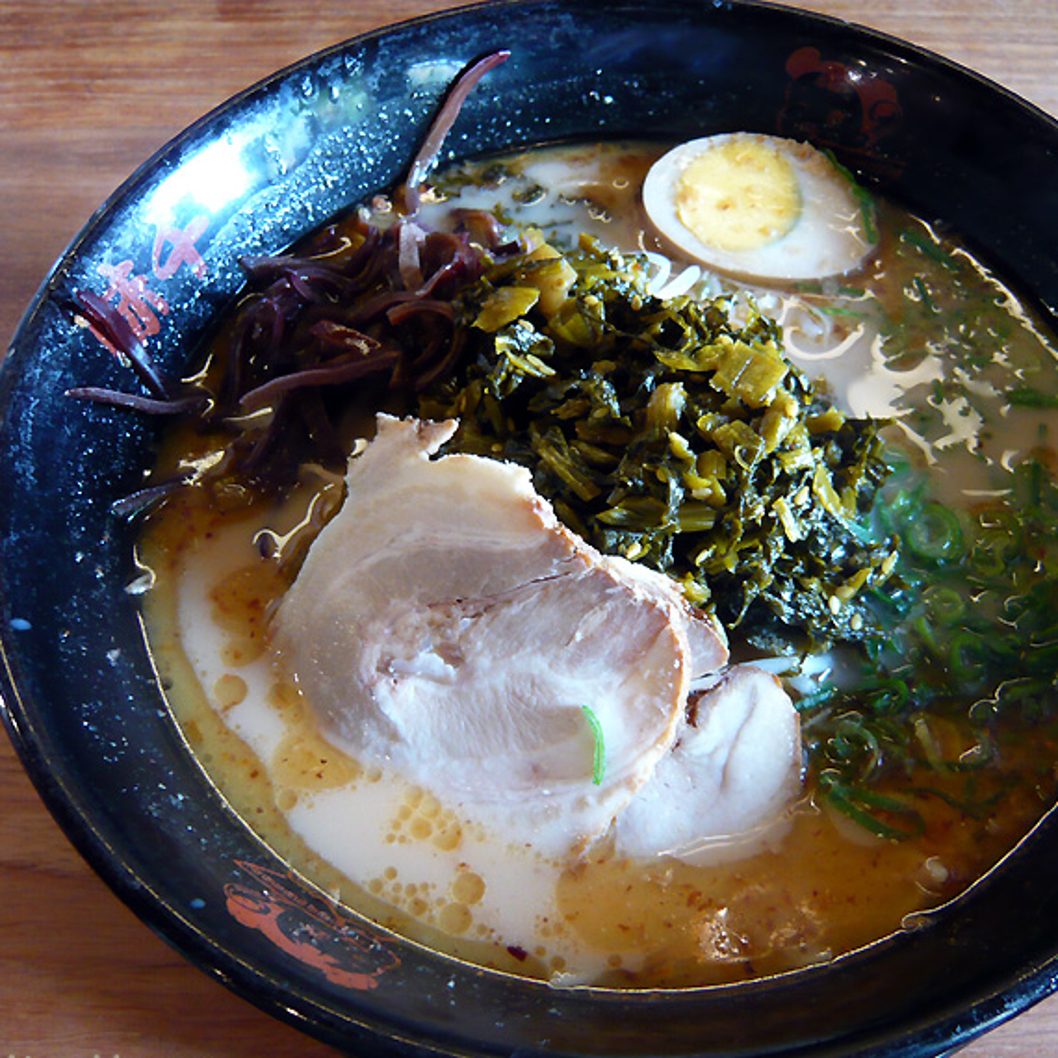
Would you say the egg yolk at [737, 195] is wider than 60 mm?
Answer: no
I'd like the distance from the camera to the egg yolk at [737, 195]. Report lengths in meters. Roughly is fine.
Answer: 0.26
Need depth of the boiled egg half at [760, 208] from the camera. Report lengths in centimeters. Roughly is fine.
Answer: 26
